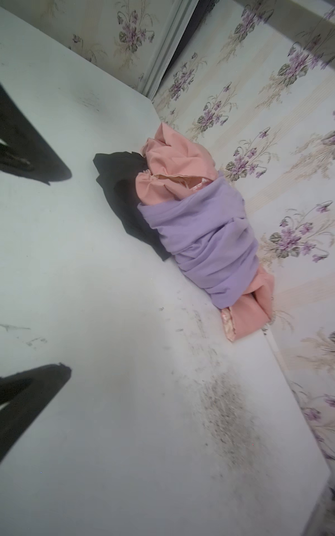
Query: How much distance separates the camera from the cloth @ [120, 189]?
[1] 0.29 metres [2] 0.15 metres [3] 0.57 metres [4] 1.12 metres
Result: [1] 0.29 metres
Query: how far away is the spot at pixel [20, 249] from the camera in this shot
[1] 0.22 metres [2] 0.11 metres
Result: [1] 0.22 metres
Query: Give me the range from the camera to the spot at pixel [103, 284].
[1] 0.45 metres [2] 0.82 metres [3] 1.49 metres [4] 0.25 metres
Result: [4] 0.25 metres
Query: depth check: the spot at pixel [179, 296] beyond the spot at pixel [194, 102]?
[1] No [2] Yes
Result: [1] No
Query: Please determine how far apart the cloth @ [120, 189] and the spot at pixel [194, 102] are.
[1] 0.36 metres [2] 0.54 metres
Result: [2] 0.54 metres
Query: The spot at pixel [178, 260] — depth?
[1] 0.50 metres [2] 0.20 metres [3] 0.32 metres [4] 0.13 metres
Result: [3] 0.32 metres
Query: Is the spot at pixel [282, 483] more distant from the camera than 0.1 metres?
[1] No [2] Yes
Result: [2] Yes
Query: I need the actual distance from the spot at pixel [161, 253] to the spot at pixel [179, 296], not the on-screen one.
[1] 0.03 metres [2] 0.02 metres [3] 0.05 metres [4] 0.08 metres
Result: [4] 0.08 metres
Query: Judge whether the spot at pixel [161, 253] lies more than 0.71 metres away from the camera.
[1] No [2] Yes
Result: [1] No
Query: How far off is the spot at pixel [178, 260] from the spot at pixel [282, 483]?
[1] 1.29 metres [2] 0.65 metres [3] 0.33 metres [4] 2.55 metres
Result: [3] 0.33 metres
